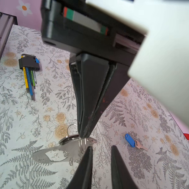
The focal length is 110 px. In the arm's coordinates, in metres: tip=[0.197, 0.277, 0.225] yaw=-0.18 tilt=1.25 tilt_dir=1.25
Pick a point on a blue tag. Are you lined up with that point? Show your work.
Blue tag: at (129, 140)
Where the gripper would land if lowered straight down: (62, 180)
Offset right in the image ≈ 0.194 m
Offset up in the image ≈ 0.105 m
Image right, in the arm's axes = (cos(yaw), sin(yaw)) = (cos(-0.18), sin(-0.18)) = (0.984, -0.179)
Image up, in the arm's axes = (-sin(yaw), cos(yaw)) = (0.179, 0.984)
Move = offset right × image right + offset up × image up = 0.194 × (0.984, -0.179) + 0.105 × (0.179, 0.984) = (0.210, 0.069) m
Target = tip + move = (0.197, 0.277) + (0.210, 0.069) = (0.407, 0.346) m
Distance to move = √(0.210² + 0.069²) = 0.221 m
Lined up (within 0.02 m)? 0.221 ≥ 0.02, so no
